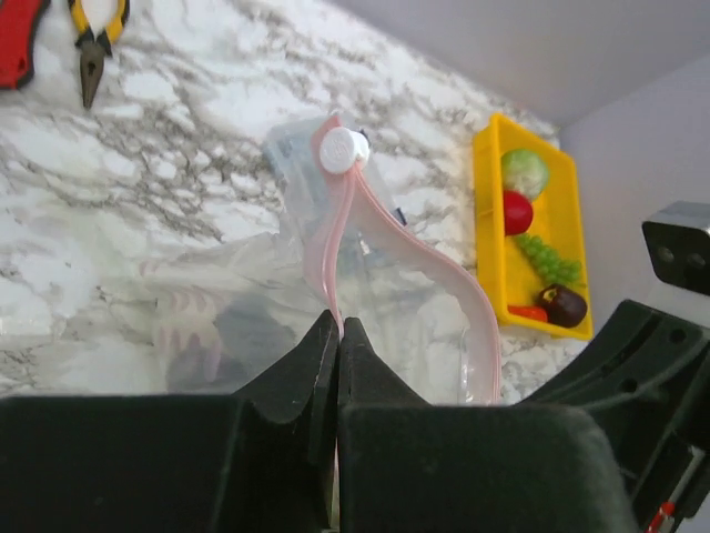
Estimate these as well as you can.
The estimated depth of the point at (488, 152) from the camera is 752 mm.
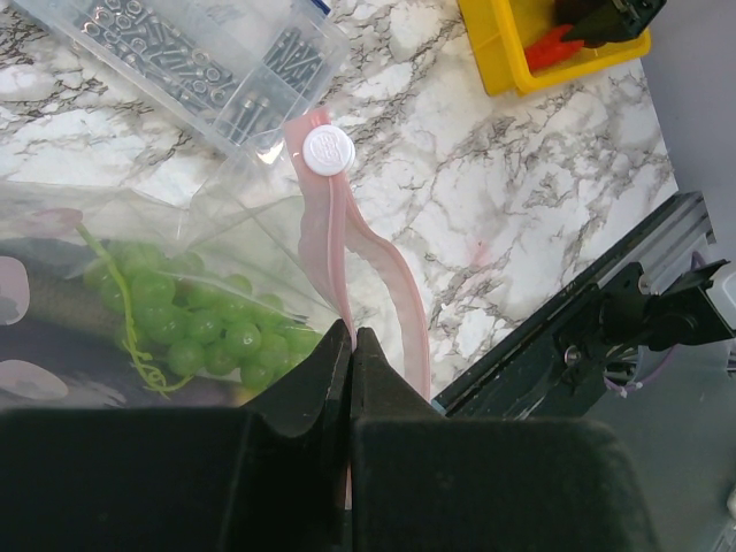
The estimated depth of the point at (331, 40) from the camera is 351 mm.
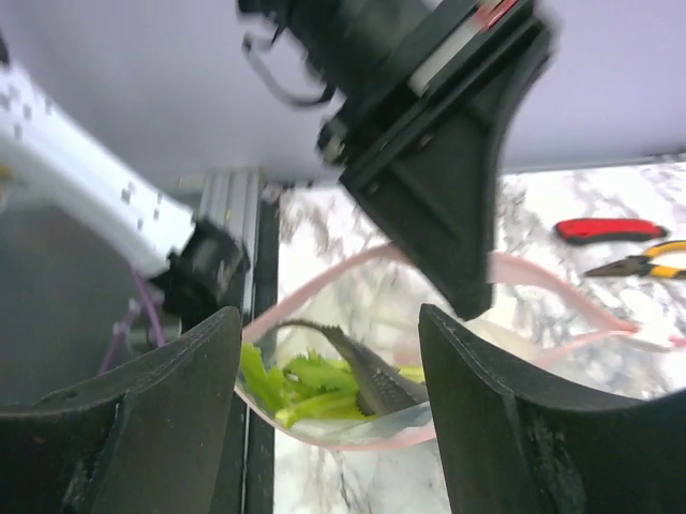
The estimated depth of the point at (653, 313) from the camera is 511 mm.
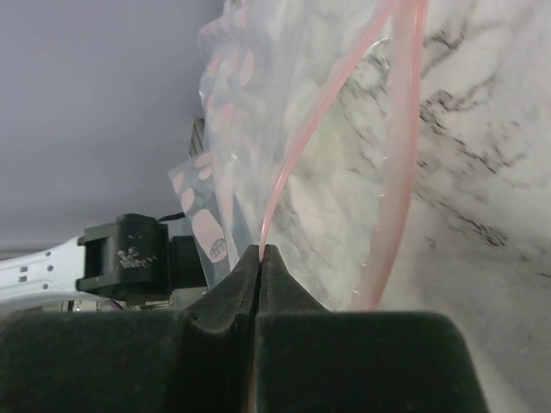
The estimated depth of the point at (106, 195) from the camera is 636 mm.
